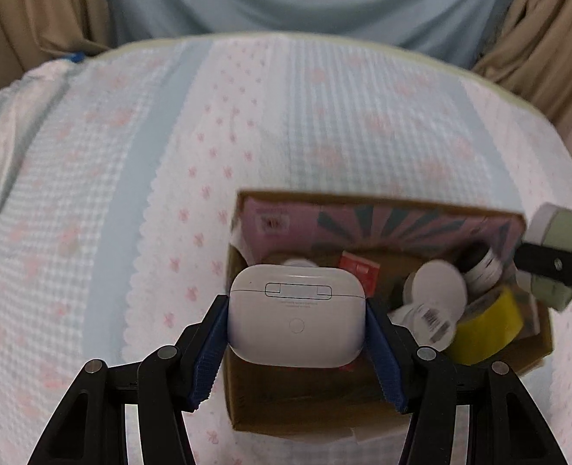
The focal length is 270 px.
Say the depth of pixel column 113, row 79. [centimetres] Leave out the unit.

40

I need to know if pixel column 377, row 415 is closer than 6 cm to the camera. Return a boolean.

False

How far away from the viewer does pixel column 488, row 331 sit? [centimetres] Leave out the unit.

17

